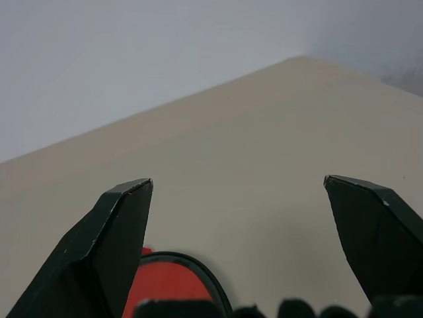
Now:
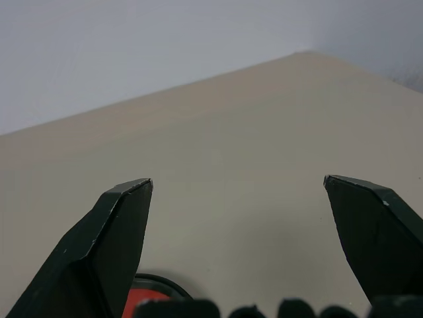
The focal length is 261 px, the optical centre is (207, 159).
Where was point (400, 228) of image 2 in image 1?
on the gripper
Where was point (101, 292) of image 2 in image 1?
on the gripper
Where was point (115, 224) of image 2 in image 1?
on the gripper
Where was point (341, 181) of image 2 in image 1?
on the gripper
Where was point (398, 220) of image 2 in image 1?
on the gripper
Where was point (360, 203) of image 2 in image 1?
on the gripper
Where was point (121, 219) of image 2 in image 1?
on the gripper
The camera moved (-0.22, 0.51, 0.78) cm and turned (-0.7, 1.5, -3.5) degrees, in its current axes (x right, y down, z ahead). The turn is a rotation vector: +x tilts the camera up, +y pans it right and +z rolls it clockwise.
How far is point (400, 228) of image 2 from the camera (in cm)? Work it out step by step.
Match in image 1: it moves with the camera, so can't triangulate
Estimated depth ≈ 6.4 cm
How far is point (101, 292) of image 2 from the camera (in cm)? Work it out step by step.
Match in image 1: it moves with the camera, so can't triangulate
Estimated depth ≈ 6.2 cm
